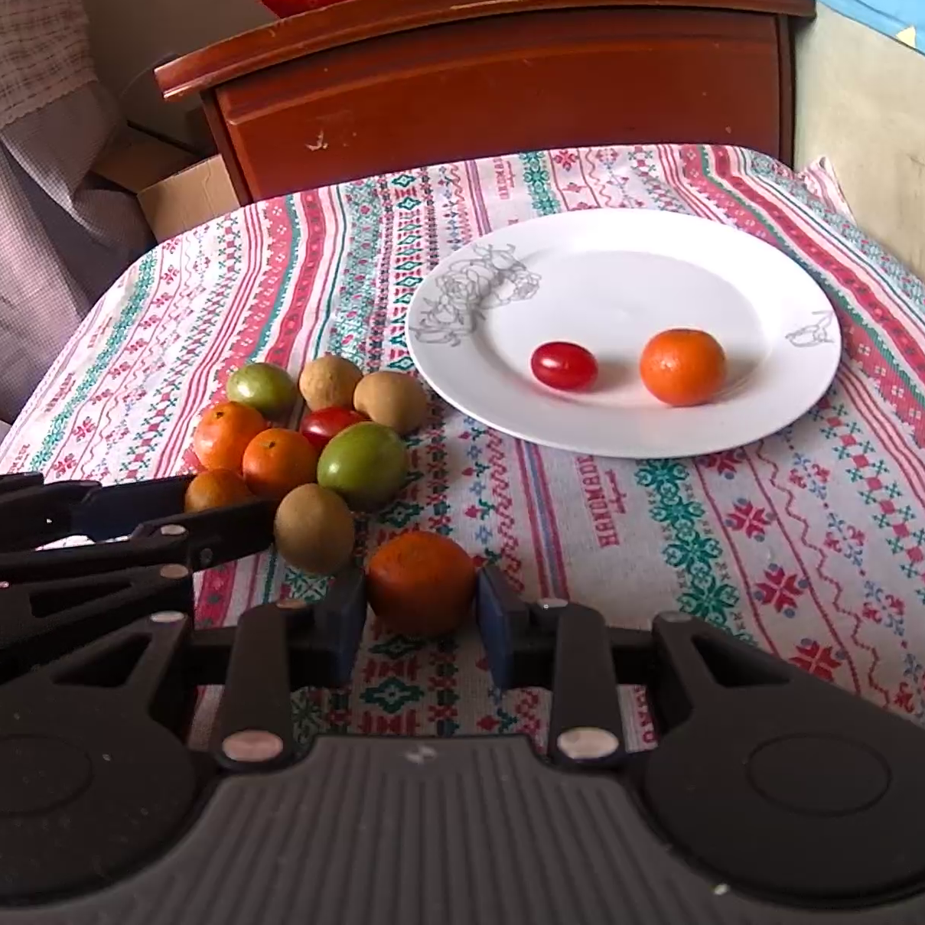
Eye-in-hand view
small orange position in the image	(682,366)
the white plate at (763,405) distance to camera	182 millimeters
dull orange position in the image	(214,489)
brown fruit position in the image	(314,539)
